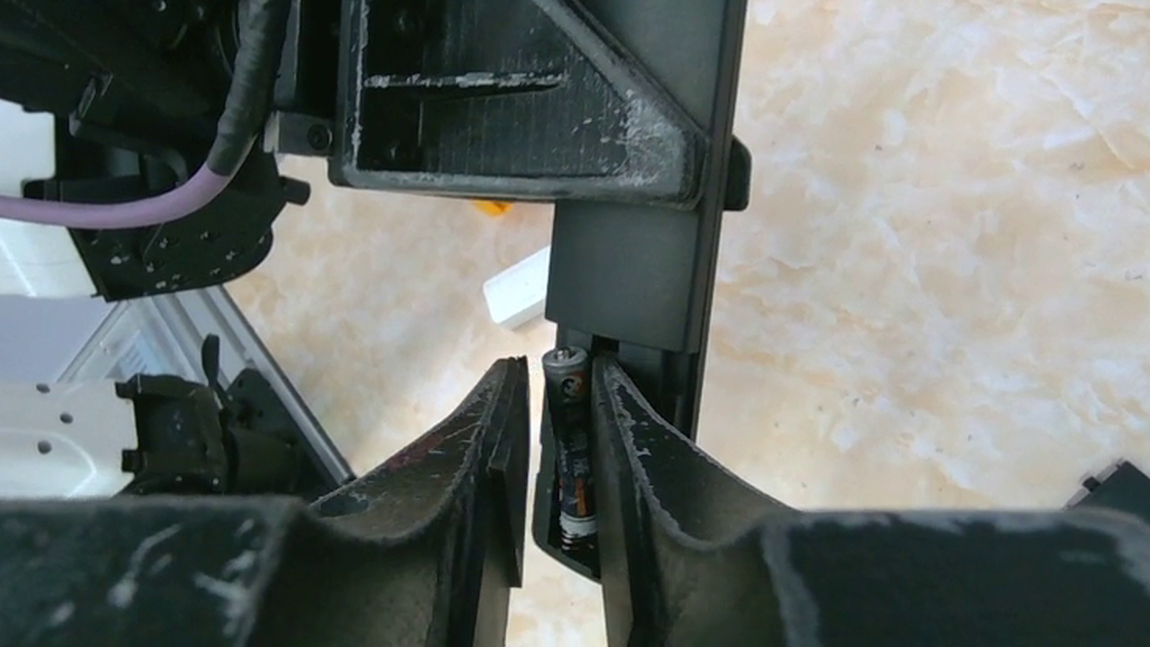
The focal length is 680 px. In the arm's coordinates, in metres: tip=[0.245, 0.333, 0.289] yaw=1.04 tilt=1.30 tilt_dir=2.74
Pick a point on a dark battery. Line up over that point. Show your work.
Dark battery: at (569, 437)
Where the gripper would land: (557, 370)
Offset right in the picture ≈ 0.002 m
Offset up in the picture ≈ -0.015 m
Picture right, in the arm's axes = (cos(yaw), sin(yaw)) = (cos(1.04), sin(1.04)) = (0.506, 0.862)
Picture up, in the arm's axes = (-sin(yaw), cos(yaw)) = (-0.862, 0.506)
Move = offset right * picture right + offset up * picture up = 0.002 * (0.506, 0.862) + (-0.015) * (-0.862, 0.506) = (0.014, -0.006) m
Goal = tip + move = (0.245, 0.333) + (0.014, -0.006) = (0.259, 0.327) m
Distance to move = sqrt(0.014^2 + (-0.006)^2) = 0.015 m
Lined up to begin with (within 0.02 m)? 0.015 < 0.02, so yes
